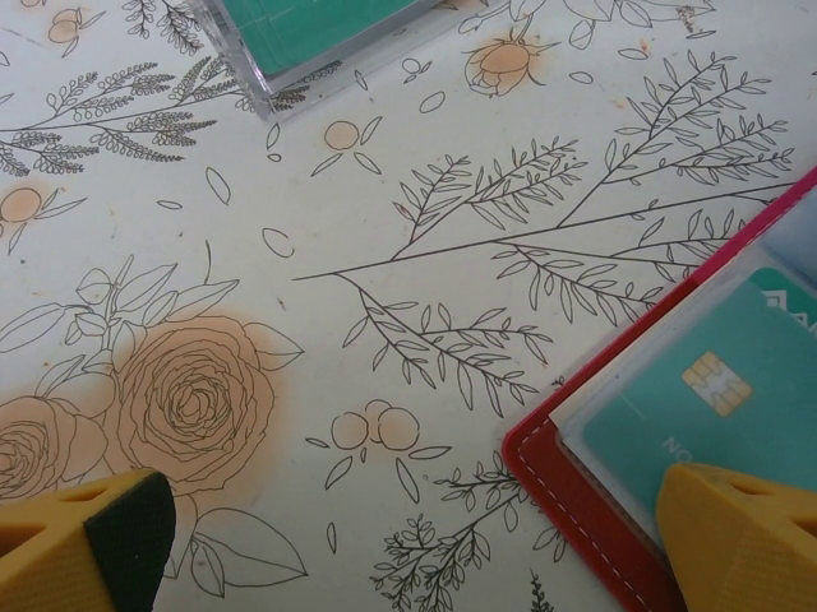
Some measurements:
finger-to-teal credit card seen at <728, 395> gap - 6.5 centimeters
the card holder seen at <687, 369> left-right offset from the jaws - Right by 5.5 centimeters
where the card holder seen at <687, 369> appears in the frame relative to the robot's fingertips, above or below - Above
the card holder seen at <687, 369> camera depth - 10.1 centimeters
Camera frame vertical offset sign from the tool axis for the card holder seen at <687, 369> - Up
